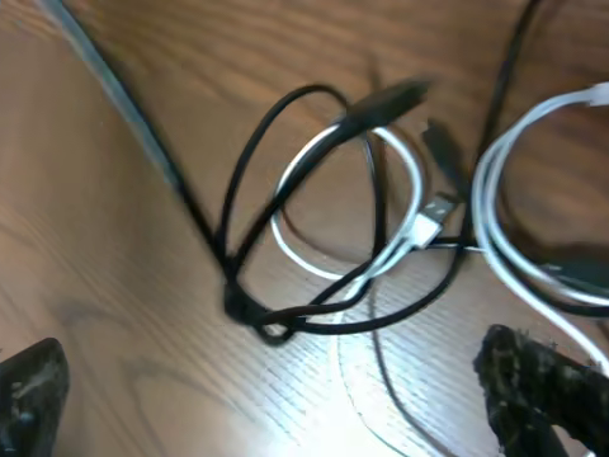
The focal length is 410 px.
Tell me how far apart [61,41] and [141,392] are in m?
0.313

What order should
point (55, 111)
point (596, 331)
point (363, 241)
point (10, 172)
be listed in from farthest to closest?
point (10, 172) → point (55, 111) → point (363, 241) → point (596, 331)

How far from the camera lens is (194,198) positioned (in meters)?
0.280

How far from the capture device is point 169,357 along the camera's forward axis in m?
0.288

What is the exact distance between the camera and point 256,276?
0.258 m

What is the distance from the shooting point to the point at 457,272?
210 mm

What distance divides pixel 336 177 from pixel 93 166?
21.5cm

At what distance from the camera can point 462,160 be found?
0.689 feet

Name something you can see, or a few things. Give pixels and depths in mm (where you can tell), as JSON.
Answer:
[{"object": "white cable", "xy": [505, 248]}, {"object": "silver plug", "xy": [437, 208], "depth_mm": 215}, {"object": "knot", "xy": [241, 302], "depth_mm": 263}]

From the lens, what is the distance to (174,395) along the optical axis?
285mm

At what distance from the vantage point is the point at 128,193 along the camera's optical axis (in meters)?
0.308

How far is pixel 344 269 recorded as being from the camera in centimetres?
23.4

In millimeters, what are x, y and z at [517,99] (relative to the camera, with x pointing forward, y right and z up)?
(201, 98, 60)

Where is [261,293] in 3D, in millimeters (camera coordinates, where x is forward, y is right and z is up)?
(256, -27, -41)

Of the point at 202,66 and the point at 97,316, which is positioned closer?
the point at 202,66

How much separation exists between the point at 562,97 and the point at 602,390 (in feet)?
0.531

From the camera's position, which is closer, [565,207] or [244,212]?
[565,207]

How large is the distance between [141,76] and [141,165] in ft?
0.226
